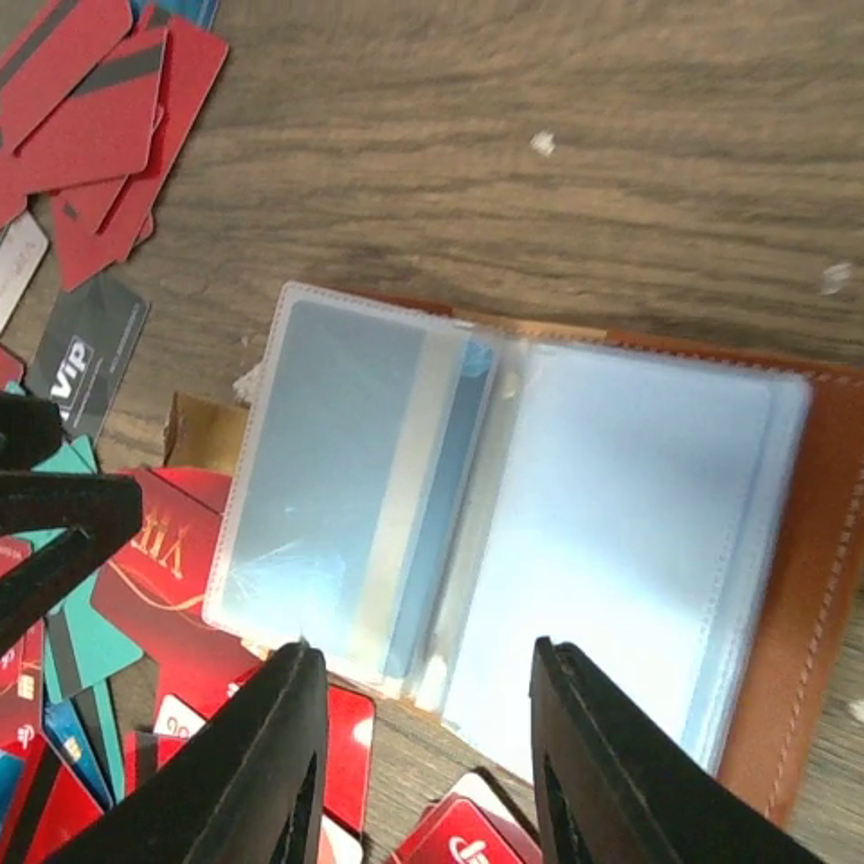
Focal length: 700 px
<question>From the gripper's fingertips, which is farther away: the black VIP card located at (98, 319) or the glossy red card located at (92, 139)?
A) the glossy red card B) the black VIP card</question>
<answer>A</answer>
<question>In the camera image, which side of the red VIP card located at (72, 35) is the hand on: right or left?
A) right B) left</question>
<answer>A</answer>
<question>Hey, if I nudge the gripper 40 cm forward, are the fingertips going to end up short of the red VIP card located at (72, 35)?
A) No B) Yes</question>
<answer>A</answer>
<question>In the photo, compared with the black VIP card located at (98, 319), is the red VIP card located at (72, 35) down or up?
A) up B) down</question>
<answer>A</answer>
